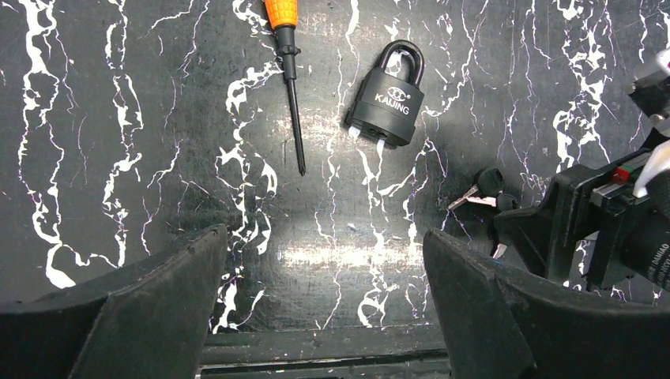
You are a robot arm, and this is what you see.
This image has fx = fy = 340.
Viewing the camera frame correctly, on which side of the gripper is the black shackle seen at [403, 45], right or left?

right

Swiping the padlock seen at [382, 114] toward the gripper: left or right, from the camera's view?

left

